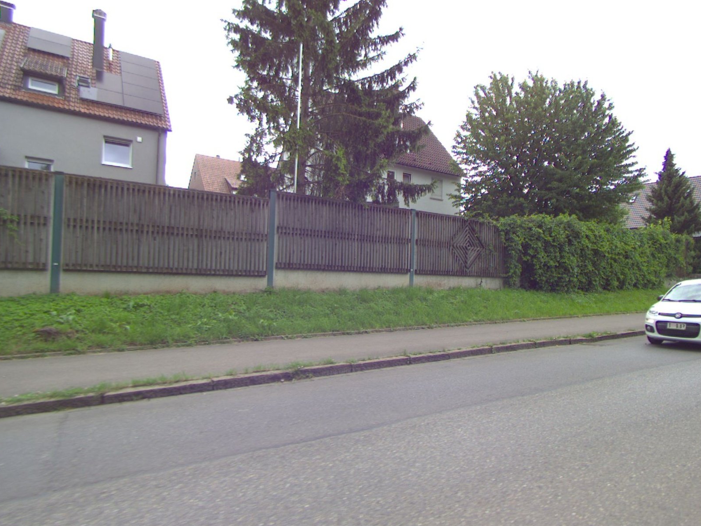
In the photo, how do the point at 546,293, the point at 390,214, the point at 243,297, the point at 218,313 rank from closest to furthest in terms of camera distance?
1. the point at 218,313
2. the point at 243,297
3. the point at 390,214
4. the point at 546,293

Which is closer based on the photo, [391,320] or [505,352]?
[505,352]

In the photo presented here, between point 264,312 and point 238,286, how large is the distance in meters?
1.91

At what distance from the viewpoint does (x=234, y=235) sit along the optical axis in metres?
11.3

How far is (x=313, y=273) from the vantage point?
12592mm

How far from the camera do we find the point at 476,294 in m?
14.8

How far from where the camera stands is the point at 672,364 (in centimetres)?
758

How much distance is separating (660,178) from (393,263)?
42.7 metres

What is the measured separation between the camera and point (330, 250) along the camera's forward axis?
1279 cm

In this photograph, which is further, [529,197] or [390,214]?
[529,197]

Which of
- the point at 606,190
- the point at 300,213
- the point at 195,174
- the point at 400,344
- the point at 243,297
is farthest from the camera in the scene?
the point at 195,174

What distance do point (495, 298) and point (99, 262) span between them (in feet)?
38.2

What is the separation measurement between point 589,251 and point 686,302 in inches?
356

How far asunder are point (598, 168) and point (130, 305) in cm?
2223

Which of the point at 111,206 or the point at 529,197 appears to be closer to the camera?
the point at 111,206

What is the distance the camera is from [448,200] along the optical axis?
102 ft

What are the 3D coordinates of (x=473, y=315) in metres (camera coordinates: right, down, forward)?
(3.51, 1.44, 12.52)

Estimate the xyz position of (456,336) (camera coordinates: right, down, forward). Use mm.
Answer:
(2360, 1587, 9758)

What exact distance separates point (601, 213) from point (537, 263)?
395 inches

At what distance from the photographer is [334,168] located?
466 inches

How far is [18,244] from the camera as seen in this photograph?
28.8 feet

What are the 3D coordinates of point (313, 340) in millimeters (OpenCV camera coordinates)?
(-757, 1510, 8712)

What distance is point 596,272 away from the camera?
63.1ft
